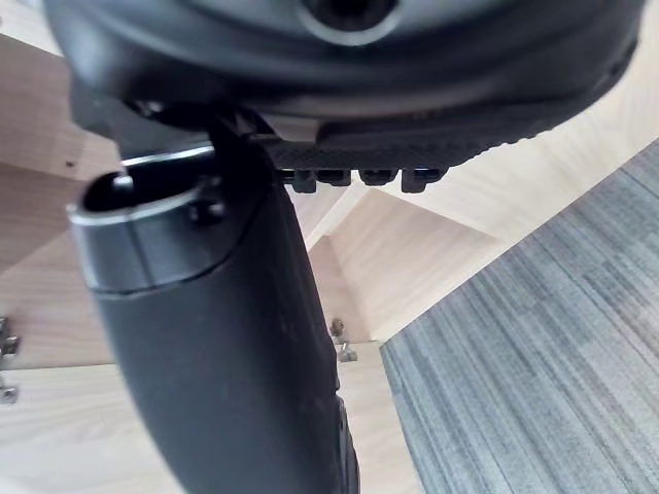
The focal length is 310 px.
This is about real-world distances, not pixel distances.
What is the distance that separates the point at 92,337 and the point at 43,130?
14.08 inches

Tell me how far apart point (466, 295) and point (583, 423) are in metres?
0.30

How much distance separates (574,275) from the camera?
0.59 metres

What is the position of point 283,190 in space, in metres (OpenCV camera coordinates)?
(-0.011, -0.013, 0.066)

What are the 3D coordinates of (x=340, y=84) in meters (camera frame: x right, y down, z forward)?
(0.001, -0.025, 0.046)

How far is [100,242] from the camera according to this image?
47mm

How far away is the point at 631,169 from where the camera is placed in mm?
550

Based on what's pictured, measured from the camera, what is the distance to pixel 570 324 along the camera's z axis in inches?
22.89

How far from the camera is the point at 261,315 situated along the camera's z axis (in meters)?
0.06

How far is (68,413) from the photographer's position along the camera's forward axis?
39.1 cm

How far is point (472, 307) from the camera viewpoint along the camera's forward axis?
722 mm

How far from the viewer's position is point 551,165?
1.512 feet

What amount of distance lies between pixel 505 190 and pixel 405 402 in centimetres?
59.1

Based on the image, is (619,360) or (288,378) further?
(619,360)

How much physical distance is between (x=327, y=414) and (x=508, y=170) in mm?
461

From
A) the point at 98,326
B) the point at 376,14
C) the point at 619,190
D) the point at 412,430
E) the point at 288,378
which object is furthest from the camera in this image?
the point at 412,430

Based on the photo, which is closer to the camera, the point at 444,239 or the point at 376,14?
the point at 376,14

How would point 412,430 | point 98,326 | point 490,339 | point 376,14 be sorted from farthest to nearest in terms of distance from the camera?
point 412,430 → point 490,339 → point 98,326 → point 376,14

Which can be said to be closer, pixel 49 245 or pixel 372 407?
pixel 49 245

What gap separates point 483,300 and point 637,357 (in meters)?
0.27

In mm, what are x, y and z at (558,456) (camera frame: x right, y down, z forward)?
(404, 364, 562)

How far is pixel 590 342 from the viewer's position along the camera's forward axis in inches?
21.86

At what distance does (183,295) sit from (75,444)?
1.635 feet
